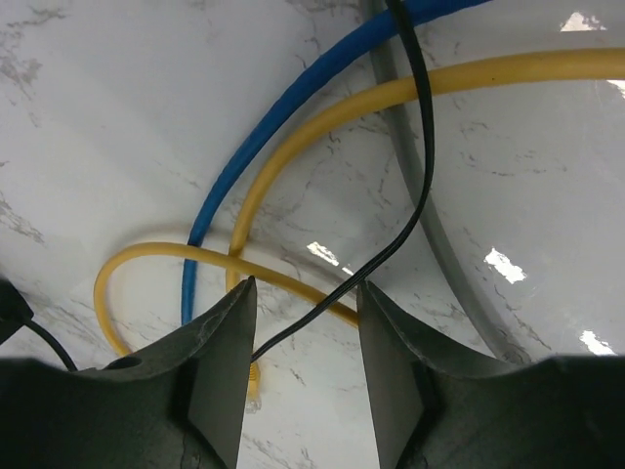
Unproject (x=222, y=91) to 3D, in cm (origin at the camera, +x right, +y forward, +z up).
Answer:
(-2.9, 12.6, 4.8)

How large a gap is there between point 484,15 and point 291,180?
0.074 meters

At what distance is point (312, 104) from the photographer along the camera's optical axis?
0.115m

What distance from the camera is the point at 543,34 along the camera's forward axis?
8.6 cm

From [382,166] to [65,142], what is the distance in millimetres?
142

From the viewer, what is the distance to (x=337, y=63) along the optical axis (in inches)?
3.90

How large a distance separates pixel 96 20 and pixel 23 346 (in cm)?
33.3

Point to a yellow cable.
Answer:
(391, 93)

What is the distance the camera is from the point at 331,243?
5.68 inches

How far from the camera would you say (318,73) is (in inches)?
4.02

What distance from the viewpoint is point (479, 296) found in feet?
0.437

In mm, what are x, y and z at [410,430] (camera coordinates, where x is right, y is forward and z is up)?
(18, 70, -36)

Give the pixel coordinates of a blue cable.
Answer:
[294,106]

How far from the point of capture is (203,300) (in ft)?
0.644

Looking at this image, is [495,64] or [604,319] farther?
[604,319]

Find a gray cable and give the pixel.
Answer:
[444,244]

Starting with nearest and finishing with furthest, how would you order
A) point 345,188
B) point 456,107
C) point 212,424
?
1. point 212,424
2. point 456,107
3. point 345,188

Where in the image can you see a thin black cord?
(428, 147)

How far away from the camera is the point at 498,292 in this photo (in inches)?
5.10

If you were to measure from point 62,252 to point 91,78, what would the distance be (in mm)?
124

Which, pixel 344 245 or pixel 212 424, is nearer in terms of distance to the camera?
pixel 212 424
